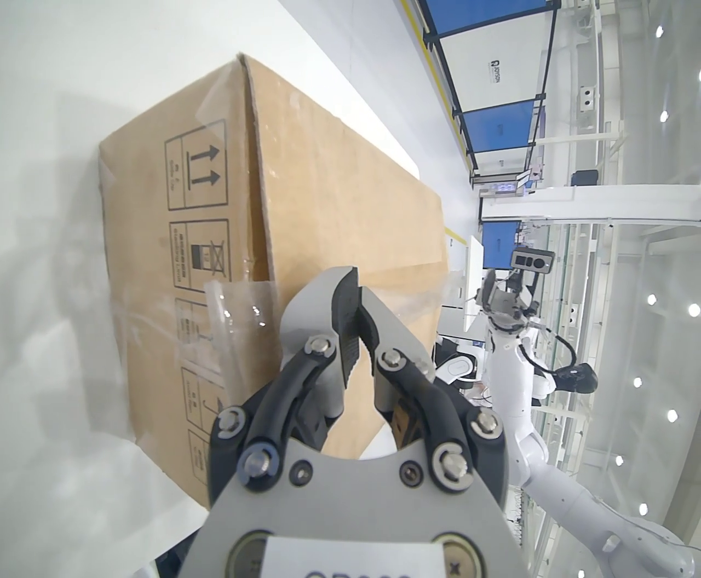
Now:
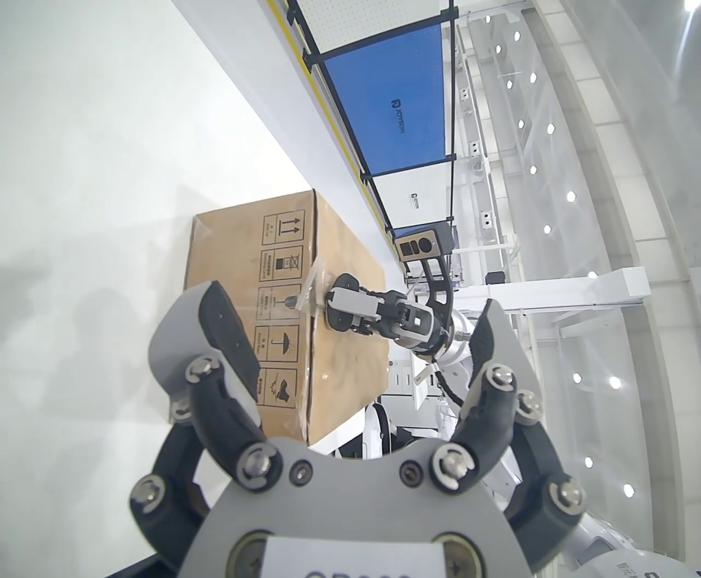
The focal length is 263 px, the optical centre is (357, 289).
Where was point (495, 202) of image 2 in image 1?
[602, 74]
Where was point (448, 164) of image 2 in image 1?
[546, 16]
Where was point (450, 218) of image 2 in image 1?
[541, 95]
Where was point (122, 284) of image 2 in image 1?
out of view
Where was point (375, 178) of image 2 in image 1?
[444, 40]
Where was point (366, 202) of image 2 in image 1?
[428, 74]
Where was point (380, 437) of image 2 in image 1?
hidden
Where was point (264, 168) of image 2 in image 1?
[226, 28]
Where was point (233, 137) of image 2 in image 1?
out of view
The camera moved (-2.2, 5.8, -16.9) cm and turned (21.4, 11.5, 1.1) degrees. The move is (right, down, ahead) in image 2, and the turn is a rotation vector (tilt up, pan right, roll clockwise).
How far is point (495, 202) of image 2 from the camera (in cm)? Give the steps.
Match in image 1: (602, 74)
Lens distortion: too large to triangulate
Depth by eye ≈ 568.6 cm
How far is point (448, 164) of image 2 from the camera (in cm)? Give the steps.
Match in image 1: (546, 16)
Lens distortion: too large to triangulate
Depth by eye ≈ 308.9 cm
